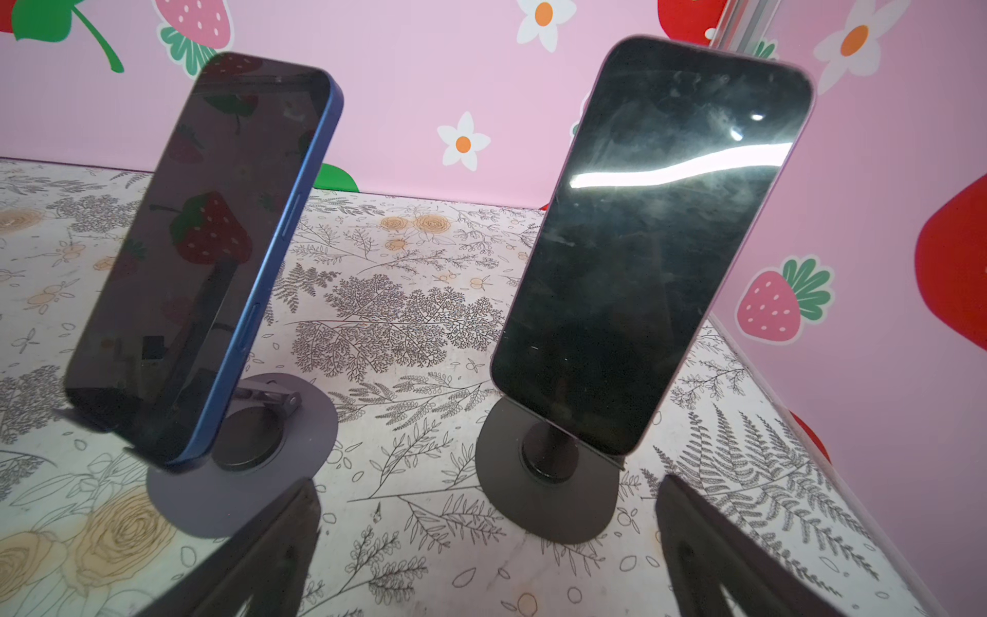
To tap the phone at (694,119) on the edge farthest from the gripper, which edge should the gripper aim for, left or right as seen by the camera? Answer: Right.
In photo terms, if a rope tied to the phone is pulled leftwards, does the phone move toward the centre or away from the centre? Answer: Toward the centre.
